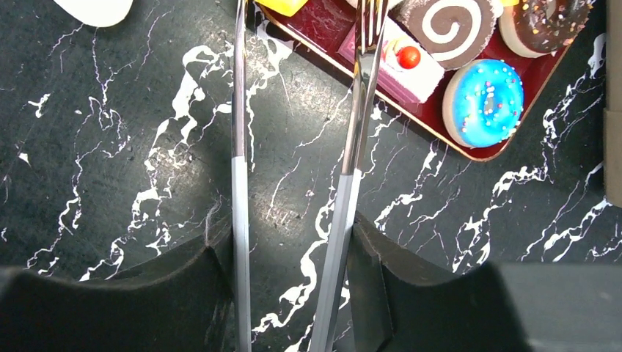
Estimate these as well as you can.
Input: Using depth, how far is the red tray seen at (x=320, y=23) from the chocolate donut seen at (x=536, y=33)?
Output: 6.3 inches.
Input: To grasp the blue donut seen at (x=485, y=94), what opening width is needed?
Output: 2.6 inches.
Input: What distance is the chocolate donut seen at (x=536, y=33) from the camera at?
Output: 9.2 inches.
